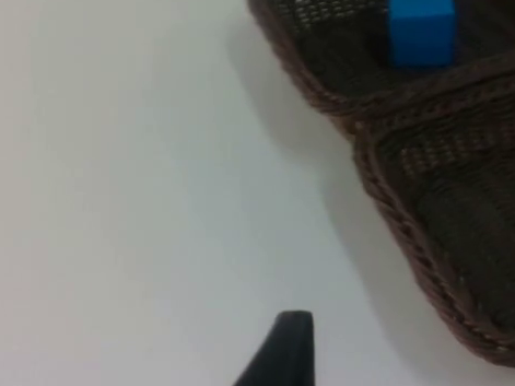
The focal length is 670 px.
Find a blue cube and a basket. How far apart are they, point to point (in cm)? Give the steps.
Blue cube: at (421, 3), depth: about 53.4 cm
Basket: at (484, 176), depth: about 49.0 cm
Offset in the image plane: about 14.3 cm
Depth offset = 53.4 - 49.0 = 4.4 cm
Total distance = sqrt(offset in the image plane^2 + depth offset^2) = sqrt(14.3^2 + 4.4^2) = 15.0 cm
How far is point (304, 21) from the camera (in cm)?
59.3
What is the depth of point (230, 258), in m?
0.467
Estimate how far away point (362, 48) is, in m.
0.584
